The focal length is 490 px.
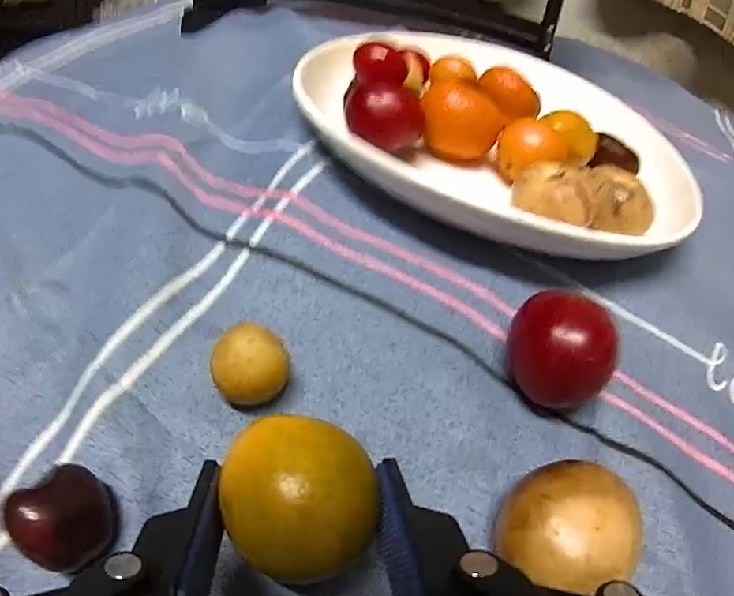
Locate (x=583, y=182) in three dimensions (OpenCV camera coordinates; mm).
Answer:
(101, -55, 205)

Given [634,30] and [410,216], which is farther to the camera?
[634,30]

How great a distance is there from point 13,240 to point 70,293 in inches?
2.30

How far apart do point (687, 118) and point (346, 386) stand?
0.468 m

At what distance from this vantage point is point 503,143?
0.238 meters

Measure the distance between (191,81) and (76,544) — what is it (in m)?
0.299

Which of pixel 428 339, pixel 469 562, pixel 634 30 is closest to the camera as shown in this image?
pixel 469 562

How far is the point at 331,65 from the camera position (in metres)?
0.295

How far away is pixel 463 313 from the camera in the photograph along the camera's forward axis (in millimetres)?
190

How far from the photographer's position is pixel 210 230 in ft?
0.678

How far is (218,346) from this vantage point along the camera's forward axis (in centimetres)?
14.7

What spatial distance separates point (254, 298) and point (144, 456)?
0.073 metres

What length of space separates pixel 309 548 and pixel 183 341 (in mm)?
100

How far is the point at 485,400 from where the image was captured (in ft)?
0.539

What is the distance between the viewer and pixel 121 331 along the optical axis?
0.164 meters

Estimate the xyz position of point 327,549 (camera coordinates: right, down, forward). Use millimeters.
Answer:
(-7, 52, 91)

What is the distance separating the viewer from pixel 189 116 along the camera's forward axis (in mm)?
260

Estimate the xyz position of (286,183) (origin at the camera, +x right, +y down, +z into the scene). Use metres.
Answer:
(-0.037, -0.056, 0.227)

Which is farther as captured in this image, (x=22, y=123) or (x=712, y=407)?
(x=22, y=123)

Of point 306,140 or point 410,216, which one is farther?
point 306,140

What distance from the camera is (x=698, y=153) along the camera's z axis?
340mm

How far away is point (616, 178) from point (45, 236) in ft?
0.922

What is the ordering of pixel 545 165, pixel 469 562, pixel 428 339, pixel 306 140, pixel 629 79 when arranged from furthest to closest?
pixel 629 79
pixel 306 140
pixel 545 165
pixel 428 339
pixel 469 562
